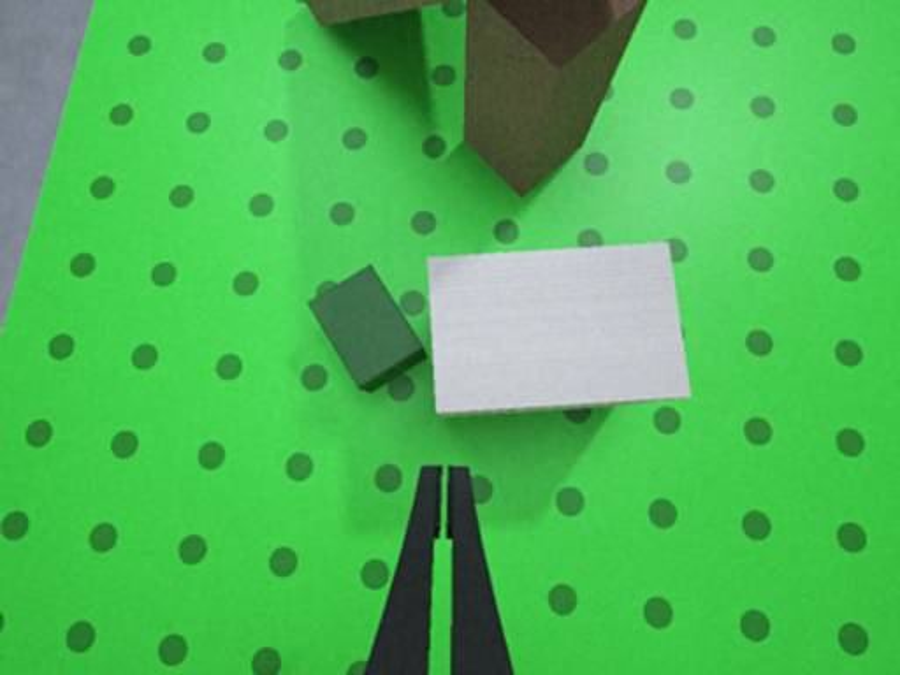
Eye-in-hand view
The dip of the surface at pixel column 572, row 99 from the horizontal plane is 90°.
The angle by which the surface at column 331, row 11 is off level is 90°.
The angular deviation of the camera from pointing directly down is 10°.
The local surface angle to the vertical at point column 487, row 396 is 90°.
